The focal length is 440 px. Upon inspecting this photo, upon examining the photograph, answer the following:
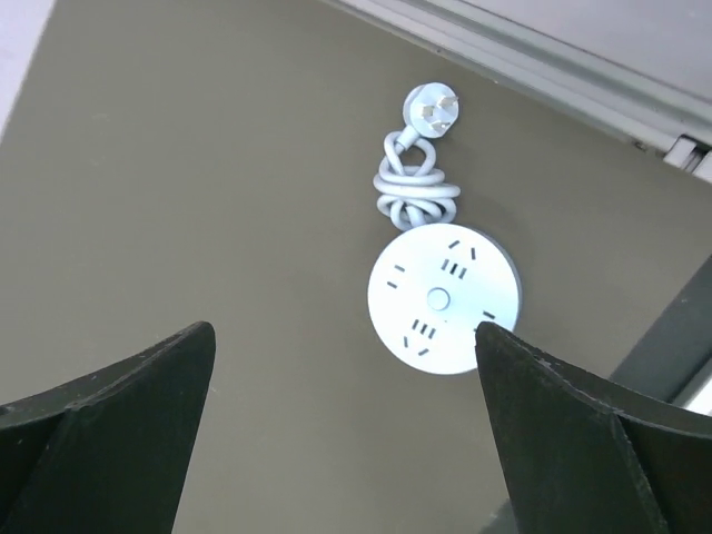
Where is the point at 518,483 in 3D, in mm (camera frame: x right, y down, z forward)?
(42, 54, 110)

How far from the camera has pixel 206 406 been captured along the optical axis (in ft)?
1.338

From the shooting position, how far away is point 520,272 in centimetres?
29.9

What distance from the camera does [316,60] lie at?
37.1cm

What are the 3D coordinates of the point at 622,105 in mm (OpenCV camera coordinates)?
(175, -109, 283)

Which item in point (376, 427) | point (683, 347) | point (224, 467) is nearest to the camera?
point (683, 347)

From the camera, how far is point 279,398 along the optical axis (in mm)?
375

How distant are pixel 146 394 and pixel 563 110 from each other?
30.3cm

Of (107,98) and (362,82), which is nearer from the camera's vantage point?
(362,82)

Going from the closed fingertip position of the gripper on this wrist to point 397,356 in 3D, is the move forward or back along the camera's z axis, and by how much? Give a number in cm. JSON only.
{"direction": "forward", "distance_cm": 15.3}

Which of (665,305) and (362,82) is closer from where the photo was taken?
(665,305)

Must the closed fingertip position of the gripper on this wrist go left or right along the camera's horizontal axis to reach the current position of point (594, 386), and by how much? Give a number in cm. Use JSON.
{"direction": "right", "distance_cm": 5.4}

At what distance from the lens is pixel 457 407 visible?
31.3 centimetres

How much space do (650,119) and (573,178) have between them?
2.28 inches

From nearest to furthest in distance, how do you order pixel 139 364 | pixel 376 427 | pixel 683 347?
pixel 139 364 → pixel 683 347 → pixel 376 427

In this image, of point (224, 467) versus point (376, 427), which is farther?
point (224, 467)

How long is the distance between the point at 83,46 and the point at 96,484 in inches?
23.00

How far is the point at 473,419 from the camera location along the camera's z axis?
0.308 m

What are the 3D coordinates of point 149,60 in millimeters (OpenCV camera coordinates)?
(-218, -222, 456)

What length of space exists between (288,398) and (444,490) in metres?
0.143

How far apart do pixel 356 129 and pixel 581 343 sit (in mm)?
230

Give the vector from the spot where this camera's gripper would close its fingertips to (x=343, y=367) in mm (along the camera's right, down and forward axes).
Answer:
(-7, 58, 202)

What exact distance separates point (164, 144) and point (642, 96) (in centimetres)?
41.6

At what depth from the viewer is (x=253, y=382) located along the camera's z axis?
0.387m

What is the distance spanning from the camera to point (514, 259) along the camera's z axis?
0.986 feet

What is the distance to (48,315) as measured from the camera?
512 millimetres

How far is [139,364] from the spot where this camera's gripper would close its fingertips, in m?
0.067
